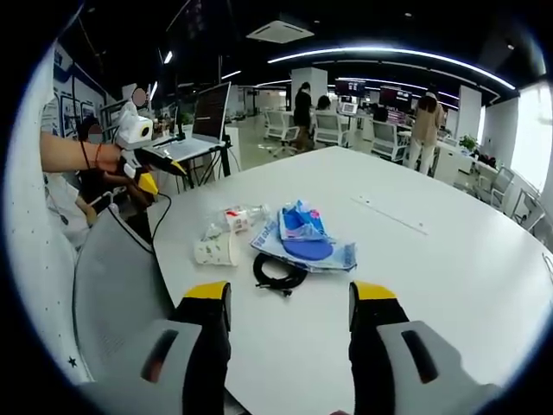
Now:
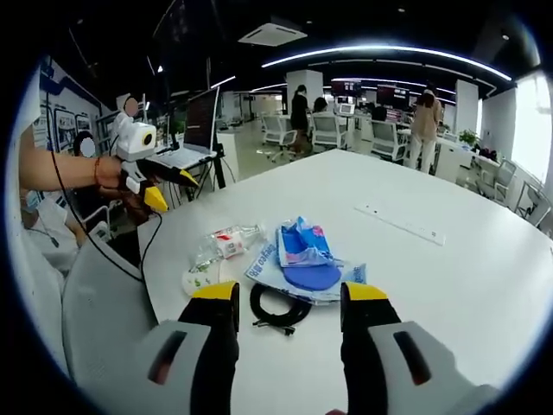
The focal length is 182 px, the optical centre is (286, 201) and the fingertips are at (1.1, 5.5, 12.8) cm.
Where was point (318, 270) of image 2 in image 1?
[314, 244]
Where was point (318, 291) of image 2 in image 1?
[313, 261]
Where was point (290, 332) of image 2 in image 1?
[288, 294]
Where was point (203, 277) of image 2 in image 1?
[214, 244]
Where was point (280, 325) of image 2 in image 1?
[279, 288]
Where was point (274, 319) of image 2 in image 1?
[274, 283]
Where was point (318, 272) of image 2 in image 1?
[313, 246]
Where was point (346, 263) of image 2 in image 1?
[339, 241]
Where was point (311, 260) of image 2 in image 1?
[307, 235]
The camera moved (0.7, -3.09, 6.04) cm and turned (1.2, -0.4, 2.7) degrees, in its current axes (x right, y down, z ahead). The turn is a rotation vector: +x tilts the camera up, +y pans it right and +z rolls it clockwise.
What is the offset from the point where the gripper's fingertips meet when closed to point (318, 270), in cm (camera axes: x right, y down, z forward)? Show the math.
Same point in image 1: (314, 244)
Lens distortion: too large to triangulate
Depth ~ 31.6 cm
Right of the camera ~ 5.9 cm
Down from the camera ~ 12.6 cm
Offset = (right, down, depth) - fingertips = (5.9, 12.6, 31.6) - (1.1, 5.5, 12.8) = (4.8, 7.1, 18.8) cm
Is that point where the fingertips would close? no
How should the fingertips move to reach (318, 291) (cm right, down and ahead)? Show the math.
Same point in image 1: (313, 261)
Lens distortion: too large to triangulate
Depth ~ 27.2 cm
Right of the camera ~ 5.3 cm
Down from the camera ~ 14.9 cm
Offset = (right, down, depth) - fingertips = (5.3, 14.9, 27.2) - (1.1, 5.5, 12.8) = (4.2, 9.4, 14.4) cm
Is that point where the fingertips would close? no
